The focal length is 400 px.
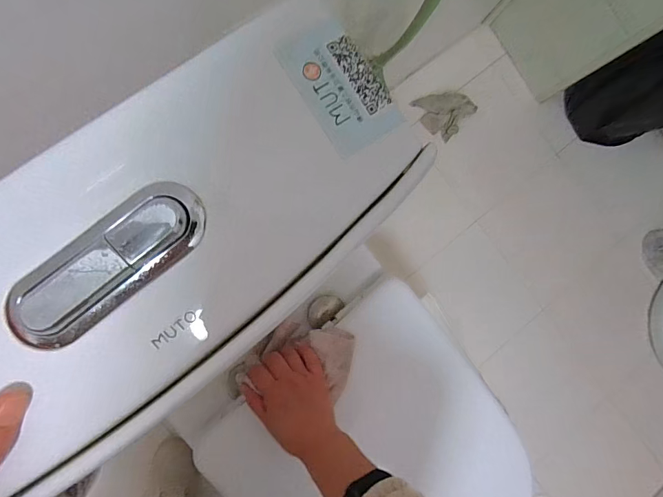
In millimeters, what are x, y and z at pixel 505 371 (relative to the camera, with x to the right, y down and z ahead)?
(471, 332, 1072)

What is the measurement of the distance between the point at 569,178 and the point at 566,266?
0.234 meters

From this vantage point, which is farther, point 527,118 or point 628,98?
point 527,118

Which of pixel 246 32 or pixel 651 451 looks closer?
pixel 246 32

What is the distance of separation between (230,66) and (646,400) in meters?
1.362

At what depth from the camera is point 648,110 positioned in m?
0.900

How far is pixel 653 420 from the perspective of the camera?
3.527 feet

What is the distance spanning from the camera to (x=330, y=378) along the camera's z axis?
0.512 m

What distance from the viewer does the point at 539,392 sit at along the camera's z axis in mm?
1064

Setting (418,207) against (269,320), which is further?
(418,207)

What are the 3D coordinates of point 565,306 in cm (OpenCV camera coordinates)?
(62.2, 15.4, 105.1)

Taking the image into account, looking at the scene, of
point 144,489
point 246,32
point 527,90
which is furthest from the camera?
point 527,90

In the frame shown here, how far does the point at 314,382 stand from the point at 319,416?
0.039 meters

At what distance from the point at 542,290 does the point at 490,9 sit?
73.7cm

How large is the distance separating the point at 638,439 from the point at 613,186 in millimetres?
707

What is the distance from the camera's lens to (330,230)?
223 millimetres

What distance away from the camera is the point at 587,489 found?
1051mm

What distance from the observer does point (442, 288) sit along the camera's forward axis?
3.575ft

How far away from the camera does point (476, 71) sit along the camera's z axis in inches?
43.13

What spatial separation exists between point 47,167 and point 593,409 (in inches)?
51.37

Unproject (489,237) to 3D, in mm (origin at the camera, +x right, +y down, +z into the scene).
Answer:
(411, -30, 1030)

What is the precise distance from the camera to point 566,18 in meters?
0.884

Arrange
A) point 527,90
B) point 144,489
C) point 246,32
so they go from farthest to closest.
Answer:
1. point 527,90
2. point 144,489
3. point 246,32
